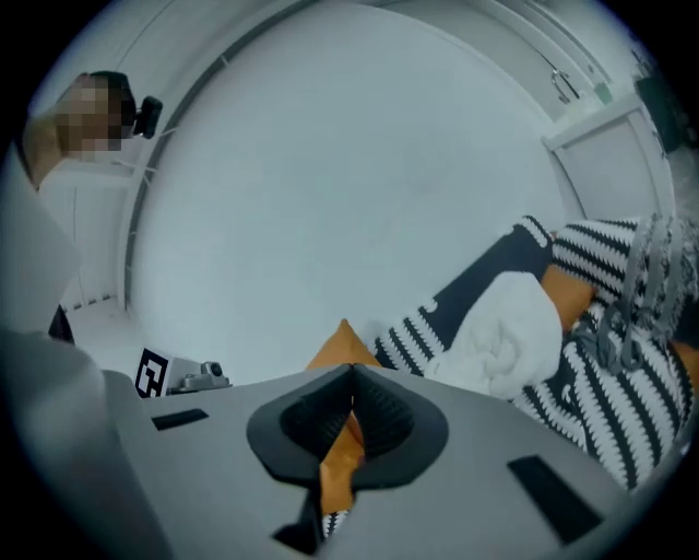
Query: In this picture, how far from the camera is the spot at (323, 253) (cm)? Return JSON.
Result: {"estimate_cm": 60.0}
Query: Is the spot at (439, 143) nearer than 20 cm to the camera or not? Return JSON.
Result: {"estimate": false}
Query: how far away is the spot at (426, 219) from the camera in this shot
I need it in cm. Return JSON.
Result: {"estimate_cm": 52.3}
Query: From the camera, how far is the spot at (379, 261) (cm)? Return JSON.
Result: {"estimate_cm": 57.3}
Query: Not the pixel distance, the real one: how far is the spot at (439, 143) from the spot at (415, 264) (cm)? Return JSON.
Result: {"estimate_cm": 46.9}
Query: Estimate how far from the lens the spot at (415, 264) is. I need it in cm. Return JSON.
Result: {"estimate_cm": 55.4}
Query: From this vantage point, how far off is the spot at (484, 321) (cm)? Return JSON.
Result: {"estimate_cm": 39.6}
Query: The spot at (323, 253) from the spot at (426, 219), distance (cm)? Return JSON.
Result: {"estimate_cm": 38.6}
